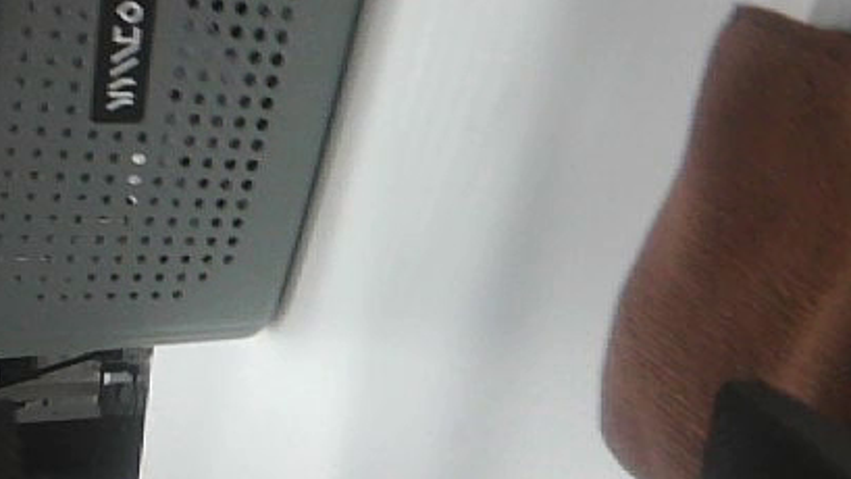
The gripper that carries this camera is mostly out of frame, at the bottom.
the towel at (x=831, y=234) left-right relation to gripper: right
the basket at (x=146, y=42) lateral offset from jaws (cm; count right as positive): -7.0
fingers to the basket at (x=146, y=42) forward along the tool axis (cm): 27.5
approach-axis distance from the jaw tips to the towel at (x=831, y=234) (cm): 6.3
